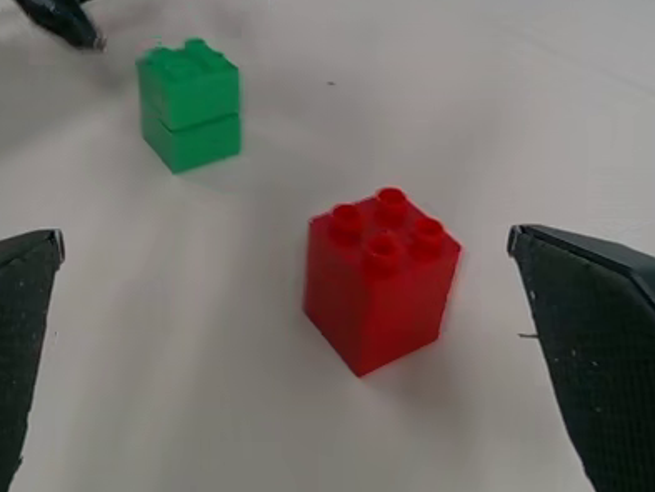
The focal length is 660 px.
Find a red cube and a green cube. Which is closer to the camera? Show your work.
Red cube: at (382, 276), depth ≈ 16.8 cm
Green cube: at (189, 104), depth ≈ 25.1 cm
Compare the depths: 16.8 < 25.1
Closer to the camera: red cube
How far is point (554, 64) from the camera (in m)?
0.340
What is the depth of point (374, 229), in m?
0.183
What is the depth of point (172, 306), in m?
0.207
